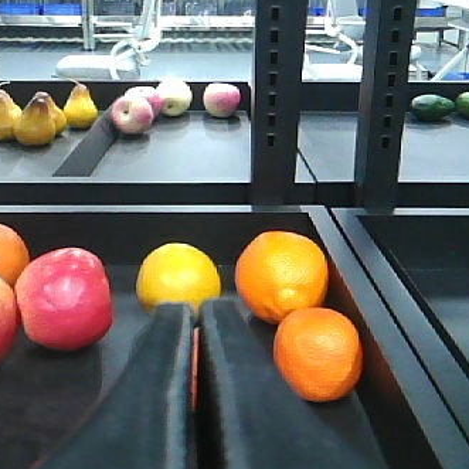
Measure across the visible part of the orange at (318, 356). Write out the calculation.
Real size ≈ 7.4 cm
Edges: (318, 308), (318, 401)
Size in the image = 401 - 308 = 93 px
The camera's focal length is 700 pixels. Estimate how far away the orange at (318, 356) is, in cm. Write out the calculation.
Depth = focal length · real size / size in the image = 700 · 7.4 / 93 = 55.7 cm
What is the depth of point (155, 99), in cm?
146.3
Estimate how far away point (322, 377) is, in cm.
55.6
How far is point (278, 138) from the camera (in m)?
0.824
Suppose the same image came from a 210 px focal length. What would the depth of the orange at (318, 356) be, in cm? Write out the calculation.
Depth = focal length · real size / size in the image = 210 · 7.4 / 93 = 16.7 cm
